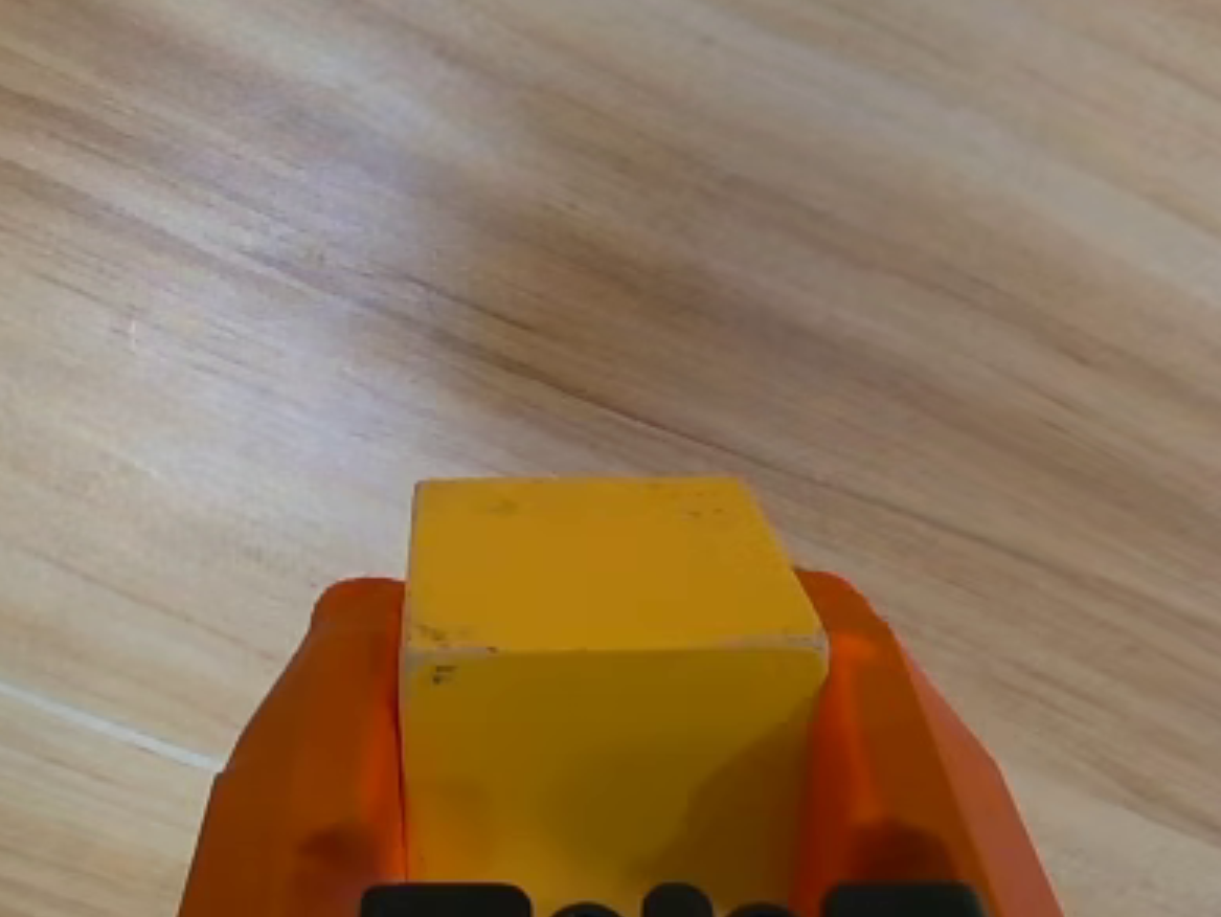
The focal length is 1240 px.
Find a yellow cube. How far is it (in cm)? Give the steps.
Position in the image: (616, 654)
Opposite edges: (402, 702), (813, 698)
Span in pixels = √((813 − 402)² + (702 − 698)²) = 411 px
Real span ≈ 4.0 cm
Distance = focal length × real span ÷ span in pixels = 1240 × 4.0 ÷ 411 = 12.1 cm
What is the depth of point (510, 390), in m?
0.214
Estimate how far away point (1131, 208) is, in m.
0.204
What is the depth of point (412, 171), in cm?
19.9
